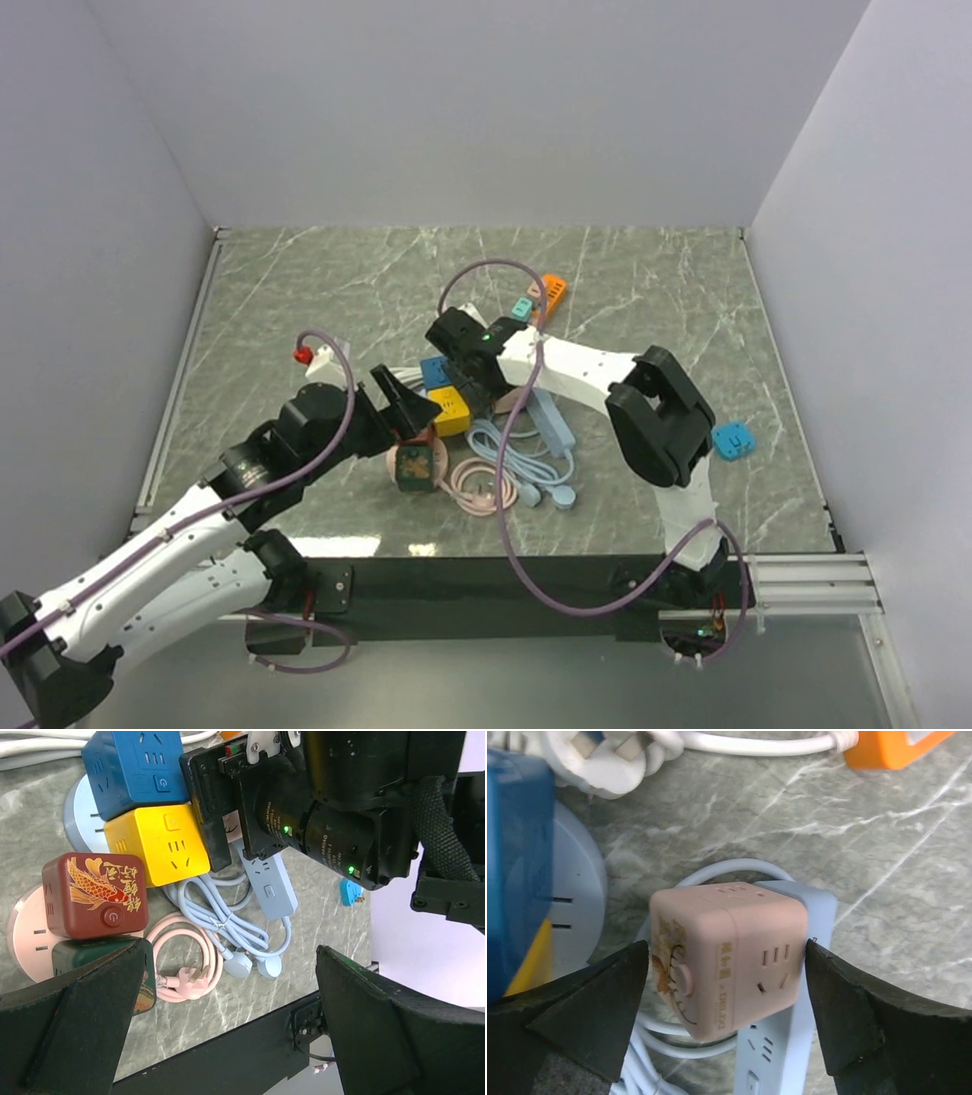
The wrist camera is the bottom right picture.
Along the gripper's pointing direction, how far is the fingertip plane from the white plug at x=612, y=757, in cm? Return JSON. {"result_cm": 2.7}
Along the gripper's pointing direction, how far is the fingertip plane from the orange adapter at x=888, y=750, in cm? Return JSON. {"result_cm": 7.1}
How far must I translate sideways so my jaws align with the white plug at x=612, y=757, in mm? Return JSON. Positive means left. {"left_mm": 38}
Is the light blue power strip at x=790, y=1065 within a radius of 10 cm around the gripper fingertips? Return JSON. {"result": true}
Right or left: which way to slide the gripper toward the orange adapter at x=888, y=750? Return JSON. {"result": "right"}
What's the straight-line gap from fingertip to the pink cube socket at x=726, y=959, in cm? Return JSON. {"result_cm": 3.7}
